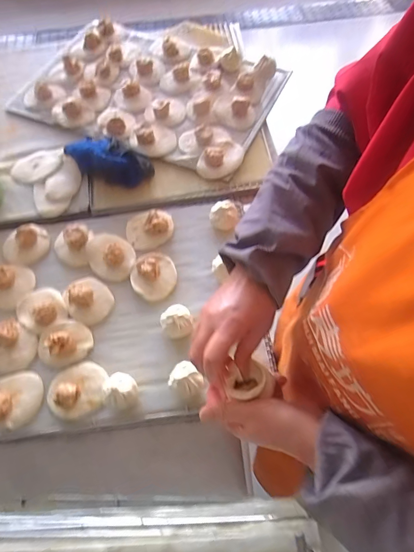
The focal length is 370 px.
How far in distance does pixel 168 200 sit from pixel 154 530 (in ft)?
1.869

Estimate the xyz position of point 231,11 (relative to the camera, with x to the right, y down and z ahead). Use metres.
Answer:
(0.158, -1.690, 2.342)

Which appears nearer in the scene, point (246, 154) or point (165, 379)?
point (165, 379)

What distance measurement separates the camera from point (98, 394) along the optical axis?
58.9 centimetres

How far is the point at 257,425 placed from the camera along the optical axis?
14.15 inches

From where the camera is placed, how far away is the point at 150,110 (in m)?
0.847

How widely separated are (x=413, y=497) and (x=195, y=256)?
507mm

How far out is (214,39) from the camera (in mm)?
1001

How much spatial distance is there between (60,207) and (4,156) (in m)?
0.219

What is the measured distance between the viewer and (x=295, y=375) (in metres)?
0.418

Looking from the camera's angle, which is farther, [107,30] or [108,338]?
[107,30]

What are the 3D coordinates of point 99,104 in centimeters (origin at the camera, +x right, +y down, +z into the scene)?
(-26.6, -42.3, 90.1)

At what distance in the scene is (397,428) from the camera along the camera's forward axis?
0.936ft

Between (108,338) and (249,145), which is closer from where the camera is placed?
(108,338)

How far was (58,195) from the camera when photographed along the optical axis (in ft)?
2.487

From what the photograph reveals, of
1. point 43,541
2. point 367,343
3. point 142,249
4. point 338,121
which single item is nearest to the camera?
point 367,343

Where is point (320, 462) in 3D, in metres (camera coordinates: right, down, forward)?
(0.100, 0.165, 0.323)

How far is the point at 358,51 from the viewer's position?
2.366 m

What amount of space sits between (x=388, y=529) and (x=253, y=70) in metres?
0.914

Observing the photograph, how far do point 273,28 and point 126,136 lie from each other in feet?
6.692

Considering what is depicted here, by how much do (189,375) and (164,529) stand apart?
19.9 centimetres

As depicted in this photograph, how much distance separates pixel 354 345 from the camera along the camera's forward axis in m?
0.289

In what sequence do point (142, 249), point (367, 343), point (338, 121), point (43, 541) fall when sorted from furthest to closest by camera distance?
point (142, 249) → point (43, 541) → point (338, 121) → point (367, 343)
